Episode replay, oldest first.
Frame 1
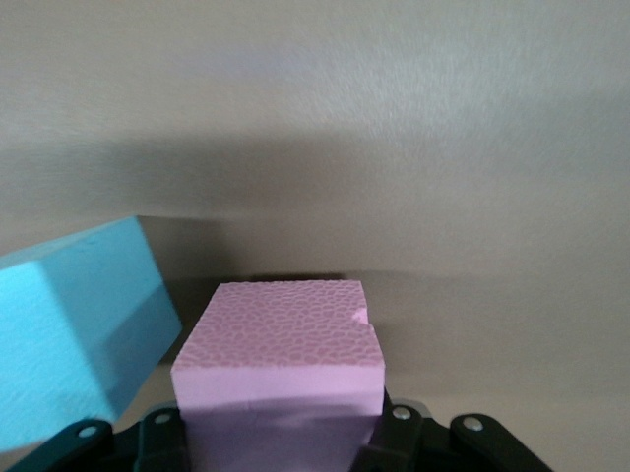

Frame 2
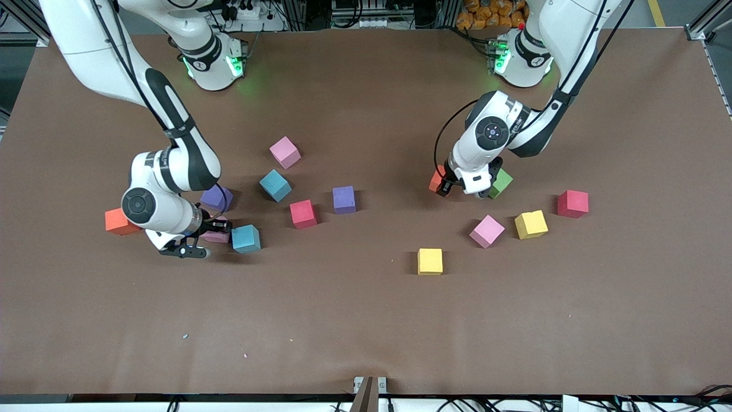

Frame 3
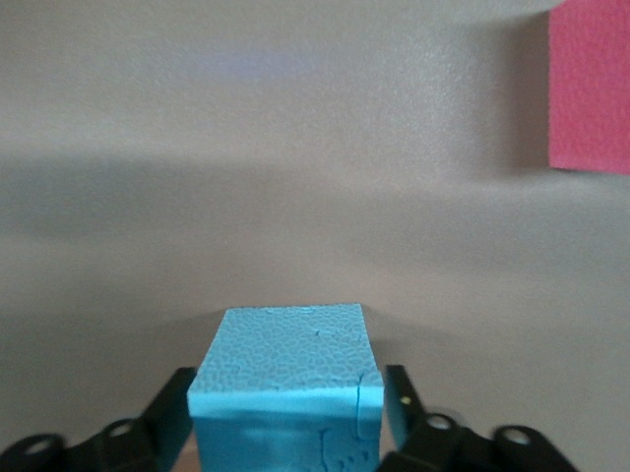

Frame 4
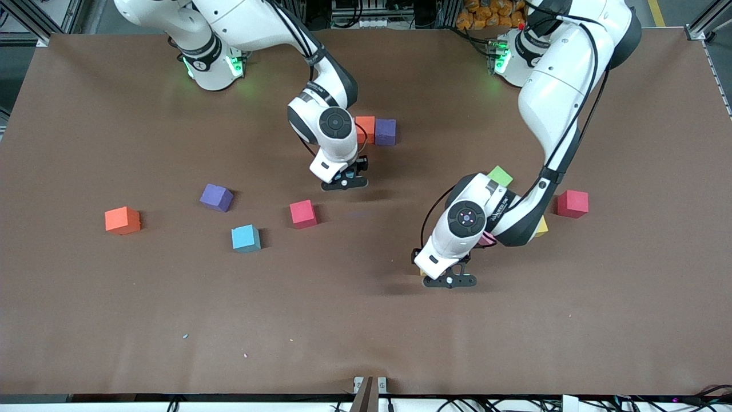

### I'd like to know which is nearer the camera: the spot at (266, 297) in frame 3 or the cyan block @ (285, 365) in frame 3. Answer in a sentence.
It looks like the cyan block @ (285, 365) in frame 3 is nearer.

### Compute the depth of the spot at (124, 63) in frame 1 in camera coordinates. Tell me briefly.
Somewhere near 15.1 cm.

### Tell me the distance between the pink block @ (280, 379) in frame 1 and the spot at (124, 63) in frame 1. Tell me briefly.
Best guess: 13.6 cm.

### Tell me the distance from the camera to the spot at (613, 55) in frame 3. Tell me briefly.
Approximately 11.6 cm.

